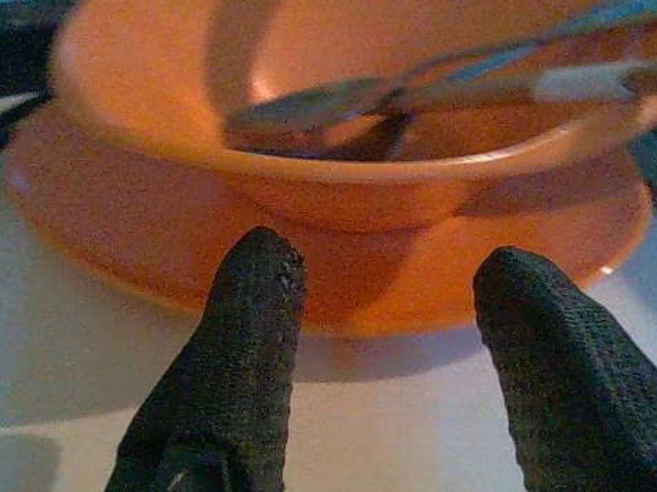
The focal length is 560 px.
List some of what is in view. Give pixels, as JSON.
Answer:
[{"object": "orange plate", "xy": [175, 228]}]

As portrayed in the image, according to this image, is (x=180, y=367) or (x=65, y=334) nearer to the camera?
(x=180, y=367)

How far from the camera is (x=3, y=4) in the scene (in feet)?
0.985

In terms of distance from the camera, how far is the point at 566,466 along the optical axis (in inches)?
2.69

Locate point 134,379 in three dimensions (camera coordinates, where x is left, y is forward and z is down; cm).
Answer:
(5.2, 15.0, 3.6)

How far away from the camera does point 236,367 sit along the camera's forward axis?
68 millimetres

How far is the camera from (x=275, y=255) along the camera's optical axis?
9.5 centimetres

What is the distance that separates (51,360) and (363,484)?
93mm

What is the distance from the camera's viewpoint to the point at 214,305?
0.266 ft

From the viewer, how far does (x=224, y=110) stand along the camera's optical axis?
211 millimetres

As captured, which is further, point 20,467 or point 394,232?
point 394,232

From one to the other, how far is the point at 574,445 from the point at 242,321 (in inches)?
1.75

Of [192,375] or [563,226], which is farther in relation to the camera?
[563,226]

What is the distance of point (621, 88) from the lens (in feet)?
0.388

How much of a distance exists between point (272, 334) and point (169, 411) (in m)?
0.018

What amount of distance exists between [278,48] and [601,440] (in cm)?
20.0

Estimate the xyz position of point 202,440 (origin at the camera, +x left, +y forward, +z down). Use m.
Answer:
(0.014, 0.060, 0.021)

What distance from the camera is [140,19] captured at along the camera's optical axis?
19.2cm
